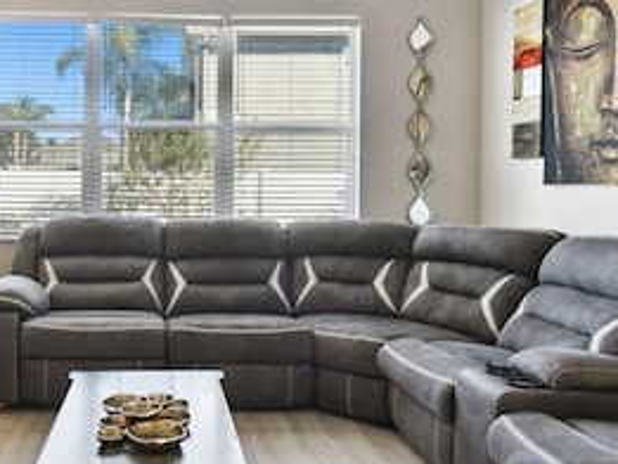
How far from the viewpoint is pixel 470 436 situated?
2670mm

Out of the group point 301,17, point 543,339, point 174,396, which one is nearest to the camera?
point 174,396

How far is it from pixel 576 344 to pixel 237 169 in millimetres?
2389

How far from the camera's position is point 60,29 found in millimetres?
4295

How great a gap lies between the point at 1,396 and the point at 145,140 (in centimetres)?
192

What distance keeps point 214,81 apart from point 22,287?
6.30ft

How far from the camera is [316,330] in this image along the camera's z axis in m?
3.78

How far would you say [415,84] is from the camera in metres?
4.84

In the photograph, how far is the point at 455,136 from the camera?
16.2 feet

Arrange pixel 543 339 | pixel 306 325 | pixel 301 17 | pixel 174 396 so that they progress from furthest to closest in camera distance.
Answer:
pixel 301 17 > pixel 306 325 > pixel 543 339 > pixel 174 396

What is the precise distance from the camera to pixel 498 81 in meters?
4.67

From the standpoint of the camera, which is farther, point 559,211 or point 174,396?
point 559,211

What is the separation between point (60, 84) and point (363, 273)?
233 centimetres

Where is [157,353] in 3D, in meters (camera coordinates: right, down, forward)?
(-0.82, 0.65, 3.57)

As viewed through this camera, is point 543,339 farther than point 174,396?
Yes

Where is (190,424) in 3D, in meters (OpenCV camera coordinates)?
(-0.38, 0.61, 2.15)

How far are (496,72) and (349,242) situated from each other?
1486mm

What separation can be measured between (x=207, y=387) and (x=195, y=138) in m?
2.31

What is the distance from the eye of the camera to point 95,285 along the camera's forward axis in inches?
156

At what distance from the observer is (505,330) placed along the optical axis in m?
3.53

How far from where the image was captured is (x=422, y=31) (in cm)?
481

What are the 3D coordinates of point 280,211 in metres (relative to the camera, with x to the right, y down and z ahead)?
(-0.22, -0.14, 4.76)

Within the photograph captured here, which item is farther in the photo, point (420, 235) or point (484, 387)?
point (420, 235)
